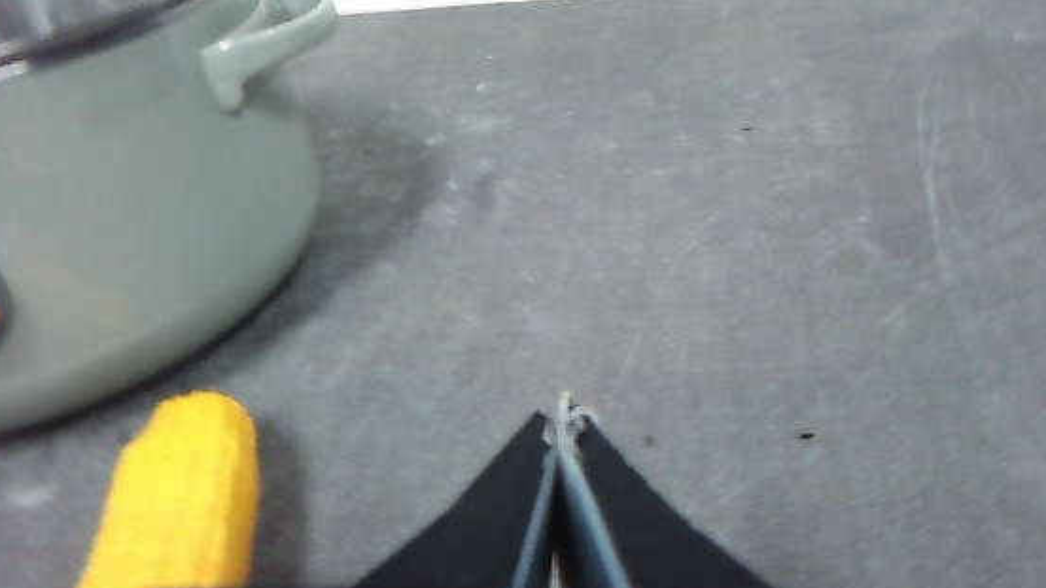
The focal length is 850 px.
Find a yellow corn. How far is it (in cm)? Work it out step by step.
Pixel: (176, 532)
Edges: (109, 492), (252, 540)
Size in the image = sqrt((252 - 109)^2 + (540 - 492)^2) = 151 px
Actual size ≈ 4.5 cm
Distance from the camera = focal length * actual size / size in the image = 850 * 4.5 / 151 = 25.3 cm
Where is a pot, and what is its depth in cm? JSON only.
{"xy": [139, 184], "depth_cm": 29.4}
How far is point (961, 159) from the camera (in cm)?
42.6
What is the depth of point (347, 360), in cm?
34.6
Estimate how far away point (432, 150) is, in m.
0.503
